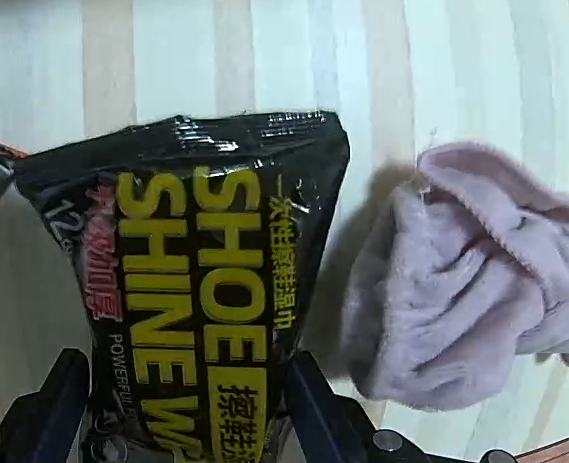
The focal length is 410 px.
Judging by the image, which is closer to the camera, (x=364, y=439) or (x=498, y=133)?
(x=364, y=439)

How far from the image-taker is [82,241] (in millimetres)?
78

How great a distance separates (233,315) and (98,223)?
0.034 m

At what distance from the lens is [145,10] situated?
0.083 metres

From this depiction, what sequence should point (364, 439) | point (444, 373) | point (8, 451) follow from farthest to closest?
point (444, 373), point (364, 439), point (8, 451)

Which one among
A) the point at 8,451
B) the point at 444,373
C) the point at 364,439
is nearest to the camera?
the point at 8,451

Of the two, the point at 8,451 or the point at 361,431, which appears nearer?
the point at 8,451

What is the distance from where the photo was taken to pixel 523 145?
4.12 inches

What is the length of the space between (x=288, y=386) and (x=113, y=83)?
8.1 centimetres

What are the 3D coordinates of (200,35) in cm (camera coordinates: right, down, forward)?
(-1.7, -4.5, 8.6)

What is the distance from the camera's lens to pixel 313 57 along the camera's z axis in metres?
0.091

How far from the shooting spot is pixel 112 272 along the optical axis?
8.0cm

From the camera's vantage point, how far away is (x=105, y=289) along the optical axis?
0.263 ft

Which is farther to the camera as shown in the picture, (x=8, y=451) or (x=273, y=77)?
(x=273, y=77)

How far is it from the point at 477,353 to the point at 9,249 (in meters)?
0.126

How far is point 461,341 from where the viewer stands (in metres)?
0.099

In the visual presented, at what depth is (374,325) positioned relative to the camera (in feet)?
0.312

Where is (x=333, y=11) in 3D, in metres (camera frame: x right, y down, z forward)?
(0.014, -0.052, 0.090)

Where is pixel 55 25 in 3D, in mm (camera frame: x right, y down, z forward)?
(-52, -51, 79)

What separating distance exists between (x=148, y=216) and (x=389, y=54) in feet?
0.227

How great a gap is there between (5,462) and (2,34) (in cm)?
9.8

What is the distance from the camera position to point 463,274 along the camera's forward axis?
9.8cm

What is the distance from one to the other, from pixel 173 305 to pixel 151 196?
0.91 inches
